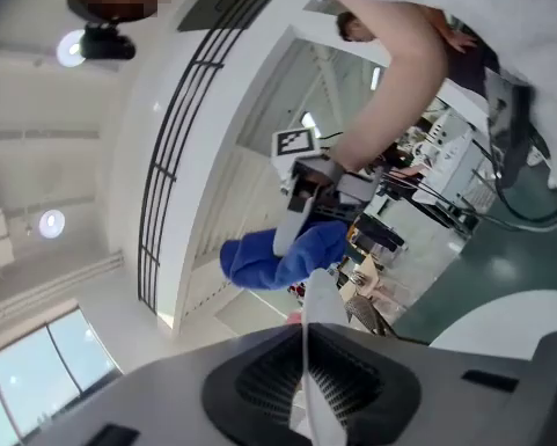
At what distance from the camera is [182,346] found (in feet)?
10.011

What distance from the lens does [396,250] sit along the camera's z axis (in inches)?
120.12

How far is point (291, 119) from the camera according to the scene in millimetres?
2947

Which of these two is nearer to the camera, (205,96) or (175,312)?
(205,96)

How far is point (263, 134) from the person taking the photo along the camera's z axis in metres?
2.649

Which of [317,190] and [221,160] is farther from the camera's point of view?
[221,160]

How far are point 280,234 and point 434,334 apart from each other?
155.1 cm

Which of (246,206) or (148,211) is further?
(246,206)

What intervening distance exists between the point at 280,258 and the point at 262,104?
2.629 metres

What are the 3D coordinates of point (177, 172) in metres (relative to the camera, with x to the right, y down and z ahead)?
(-1.395, -0.715, 2.287)

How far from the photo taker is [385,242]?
9.454ft

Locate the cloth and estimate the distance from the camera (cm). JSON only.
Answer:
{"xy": [277, 260], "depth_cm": 19.9}

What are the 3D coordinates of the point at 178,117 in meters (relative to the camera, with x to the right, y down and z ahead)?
(-1.423, -1.490, 2.186)

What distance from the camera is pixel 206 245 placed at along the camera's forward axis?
3049mm

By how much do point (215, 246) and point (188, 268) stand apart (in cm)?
96.1

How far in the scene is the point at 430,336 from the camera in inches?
34.29

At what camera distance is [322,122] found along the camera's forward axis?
13.009ft

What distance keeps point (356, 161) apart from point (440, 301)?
1.614m

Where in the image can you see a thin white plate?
[322,300]
